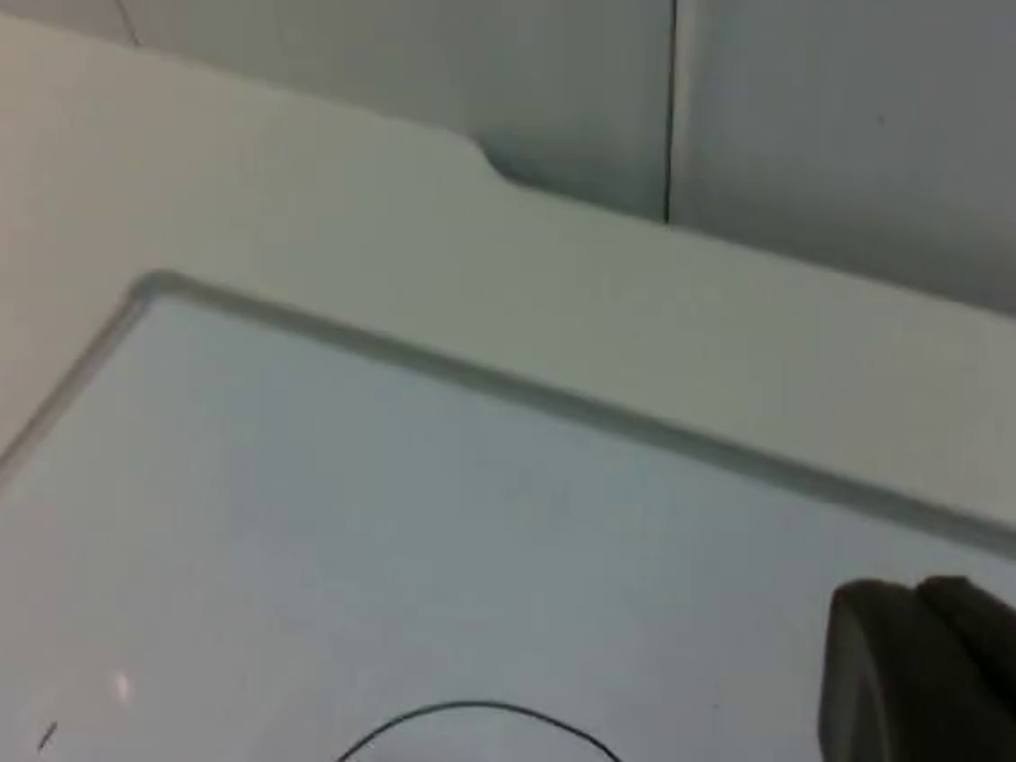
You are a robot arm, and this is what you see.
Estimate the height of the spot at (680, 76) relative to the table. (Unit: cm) 6.8 cm.
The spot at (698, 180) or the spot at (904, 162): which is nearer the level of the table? The spot at (698, 180).
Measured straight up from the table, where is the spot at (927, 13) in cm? 13.0 cm.
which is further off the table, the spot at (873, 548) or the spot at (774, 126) The spot at (774, 126).
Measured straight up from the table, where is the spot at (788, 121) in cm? 5.3 cm.
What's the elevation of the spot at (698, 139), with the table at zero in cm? 2.8 cm.
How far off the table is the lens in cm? 44.7 cm.
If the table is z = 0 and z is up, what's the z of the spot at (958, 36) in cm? 12.2 cm.
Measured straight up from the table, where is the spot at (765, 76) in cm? 7.9 cm.
